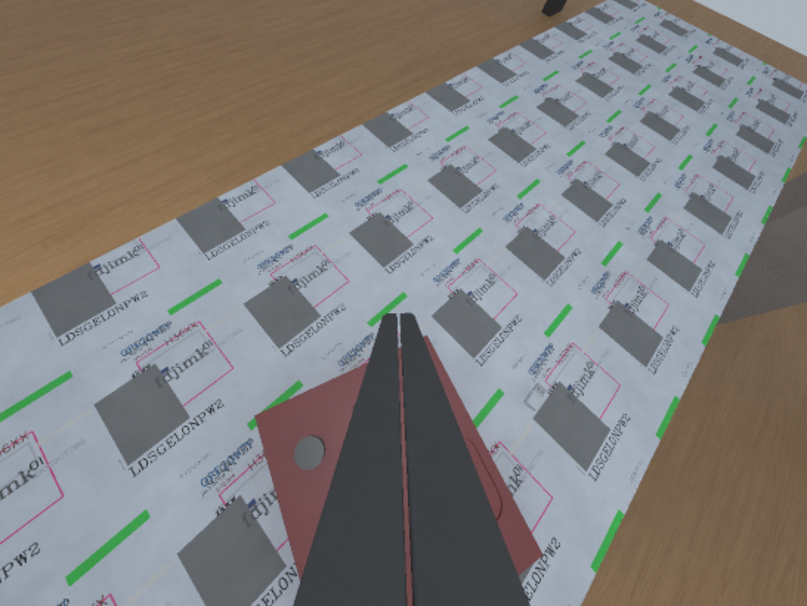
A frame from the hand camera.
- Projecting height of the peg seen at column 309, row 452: 1.4 cm
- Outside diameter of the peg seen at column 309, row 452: 2.5 cm
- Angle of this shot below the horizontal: 67 deg
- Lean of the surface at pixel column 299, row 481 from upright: 90 deg
